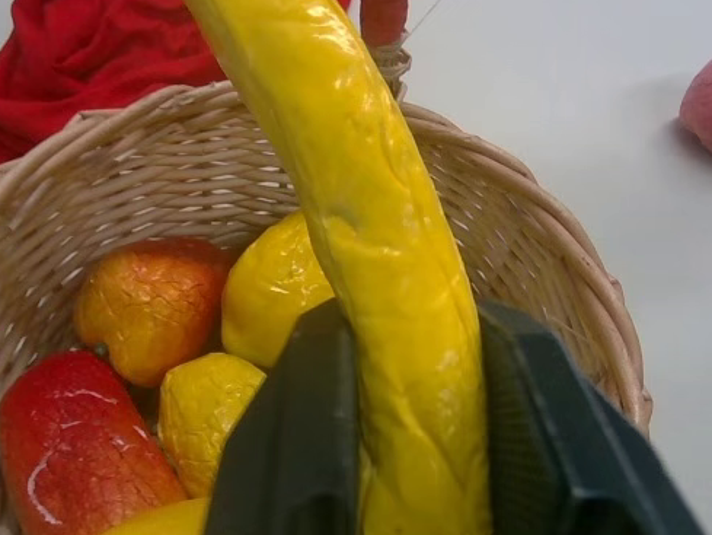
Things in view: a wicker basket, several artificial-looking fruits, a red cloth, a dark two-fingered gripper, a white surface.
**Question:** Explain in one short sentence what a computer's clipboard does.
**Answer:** It temporarily holds copied or cut data so it can be pasted elsewhere.

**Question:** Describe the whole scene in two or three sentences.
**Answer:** A dark gripper holds a long, curved, glossy yellow item that looks like a fake banana over a woven basket. Inside the basket are wrinkled, artificial-looking fruits in red, orange and yellow. A bunched red cloth lies behind the basket, and a pinkish-red object sits on the white surface at the right.

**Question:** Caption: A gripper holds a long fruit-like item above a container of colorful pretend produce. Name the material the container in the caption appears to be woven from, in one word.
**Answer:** Wicker

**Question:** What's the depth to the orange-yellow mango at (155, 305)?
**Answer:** It's 20.8 cm away.

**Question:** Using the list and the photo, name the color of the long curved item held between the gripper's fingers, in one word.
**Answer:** Yellow

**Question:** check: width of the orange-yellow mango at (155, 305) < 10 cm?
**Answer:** Yes

